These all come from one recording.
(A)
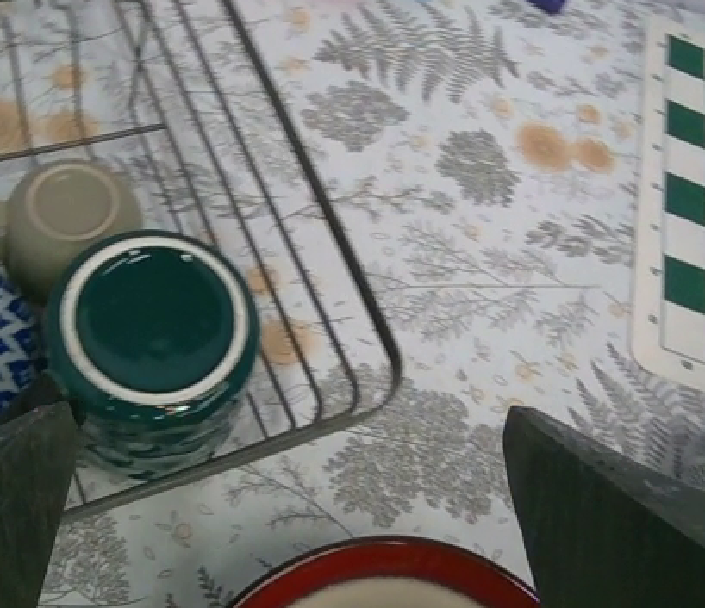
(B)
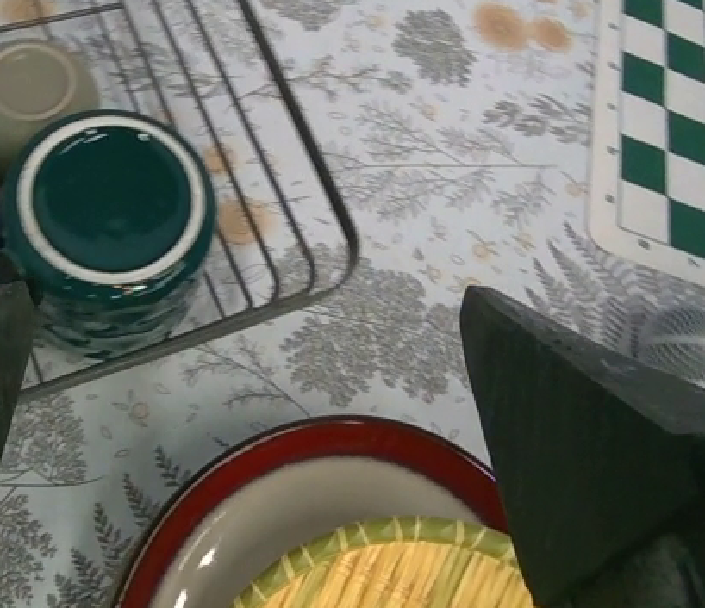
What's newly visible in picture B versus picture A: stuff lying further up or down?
down
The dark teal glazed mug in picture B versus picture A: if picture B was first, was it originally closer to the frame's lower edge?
no
